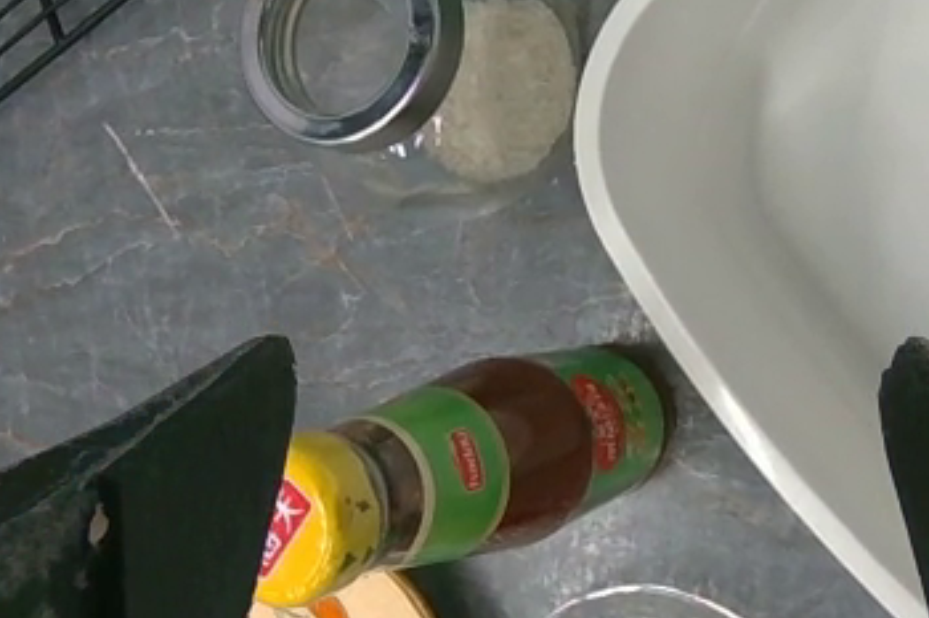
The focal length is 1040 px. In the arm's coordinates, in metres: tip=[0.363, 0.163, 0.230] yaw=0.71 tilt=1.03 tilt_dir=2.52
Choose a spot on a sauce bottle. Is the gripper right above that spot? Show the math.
Sauce bottle: at (500, 449)
Where the gripper would land: (807, 352)
Error right in the image ≈ -0.057 m
Error up in the image ≈ -0.022 m
Image right, in the arm's axes = (cos(yaw), sin(yaw)) = (cos(0.71), sin(0.71)) = (0.758, 0.652)
Image up, in the arm's axes = (-sin(yaw), cos(yaw)) = (-0.652, 0.758)
Move = error right × image right + error up × image up = -0.057 × (0.758, 0.652) + (-0.022) × (-0.652, 0.758) = (-0.029, -0.054) m
Target = tip + move = (0.363, 0.163) + (-0.029, -0.054) = (0.334, 0.109) m
Length of the move = √((-0.029)² + (-0.054)²) = 0.061 m
Lined up (within 0.02 m)? 0.061 ≥ 0.02, so no
